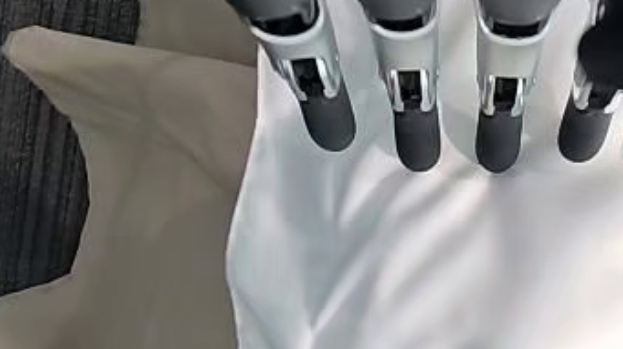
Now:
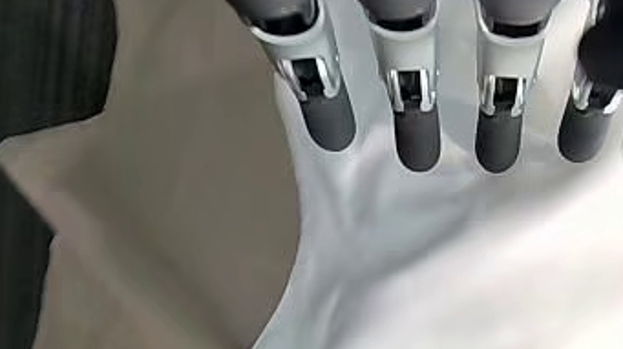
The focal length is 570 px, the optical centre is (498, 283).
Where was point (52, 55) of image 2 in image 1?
[29, 213]
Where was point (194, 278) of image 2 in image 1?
out of view
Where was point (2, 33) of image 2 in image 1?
out of view
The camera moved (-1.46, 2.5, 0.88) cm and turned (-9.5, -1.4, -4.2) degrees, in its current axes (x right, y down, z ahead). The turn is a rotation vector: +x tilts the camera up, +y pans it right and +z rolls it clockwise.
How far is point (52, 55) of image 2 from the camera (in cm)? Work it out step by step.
Same point in image 1: (29, 213)
Lens distortion: small
Without the rotation = (29, 213) rotated by (9.5, 1.4, 4.2) degrees = (44, 82)
Shift in y = 82 - 55 = 27 px
Pixels from centre = 82 - 283 = -201 px
Depth = (focal length * move down - pixels from centre * move ahead) / shift = (570 * 2.5 - (-201) * 0.88) / 27 = (1425 - (-176.88)) / 27 = 1601.88 / 27 = 59.3 cm
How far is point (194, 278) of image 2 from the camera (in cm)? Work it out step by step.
Same point in image 1: out of view, so can't triangulate
Depth by eye: about 33.5 cm
